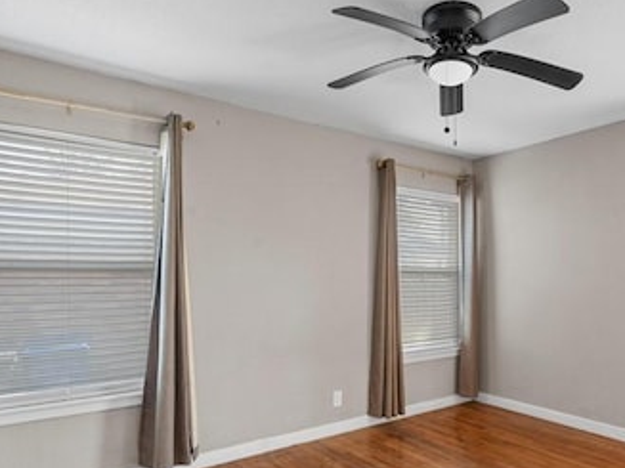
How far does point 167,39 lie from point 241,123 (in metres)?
0.99

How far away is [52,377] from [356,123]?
270 centimetres

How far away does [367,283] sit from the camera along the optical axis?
426cm

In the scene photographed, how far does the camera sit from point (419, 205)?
4.69 metres

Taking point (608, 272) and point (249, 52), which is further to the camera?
point (608, 272)

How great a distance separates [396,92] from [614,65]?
137 centimetres

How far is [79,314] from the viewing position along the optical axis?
10.6ft

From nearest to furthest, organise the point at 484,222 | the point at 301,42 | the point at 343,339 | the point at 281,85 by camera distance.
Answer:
the point at 301,42 → the point at 281,85 → the point at 343,339 → the point at 484,222

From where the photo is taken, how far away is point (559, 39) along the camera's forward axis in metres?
2.46

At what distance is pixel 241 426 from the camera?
3641mm

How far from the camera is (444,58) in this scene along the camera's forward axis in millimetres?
2207

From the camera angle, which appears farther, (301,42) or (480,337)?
(480,337)

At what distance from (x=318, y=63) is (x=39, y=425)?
2629 millimetres

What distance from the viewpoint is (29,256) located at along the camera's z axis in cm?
314

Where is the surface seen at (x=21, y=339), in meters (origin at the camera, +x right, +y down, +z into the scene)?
(-1.56, 0.61, 3.09)

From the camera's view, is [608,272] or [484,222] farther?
[484,222]

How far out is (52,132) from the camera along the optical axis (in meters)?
3.26

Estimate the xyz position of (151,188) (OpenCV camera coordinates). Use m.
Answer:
(-0.98, -0.28, 3.50)

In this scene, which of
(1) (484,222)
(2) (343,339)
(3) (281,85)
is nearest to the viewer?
(3) (281,85)

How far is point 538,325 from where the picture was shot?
419 centimetres

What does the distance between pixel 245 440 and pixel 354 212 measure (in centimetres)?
199

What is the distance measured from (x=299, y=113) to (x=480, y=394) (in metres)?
3.25

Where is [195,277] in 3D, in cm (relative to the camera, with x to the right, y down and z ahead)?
(-75, 32, 358)
